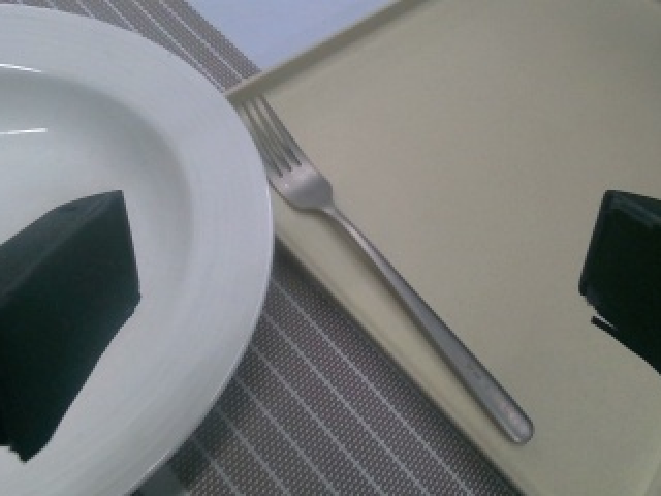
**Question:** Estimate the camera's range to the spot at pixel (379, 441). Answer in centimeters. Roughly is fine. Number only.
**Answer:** 18

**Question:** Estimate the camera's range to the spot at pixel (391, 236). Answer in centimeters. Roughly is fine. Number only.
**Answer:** 21

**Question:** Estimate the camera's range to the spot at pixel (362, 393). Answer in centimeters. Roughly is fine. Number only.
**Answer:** 18

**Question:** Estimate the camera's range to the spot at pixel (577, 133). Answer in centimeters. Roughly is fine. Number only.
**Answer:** 27

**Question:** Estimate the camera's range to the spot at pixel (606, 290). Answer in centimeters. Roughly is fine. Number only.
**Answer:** 8

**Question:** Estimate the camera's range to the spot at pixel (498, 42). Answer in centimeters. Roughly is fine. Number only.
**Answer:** 29

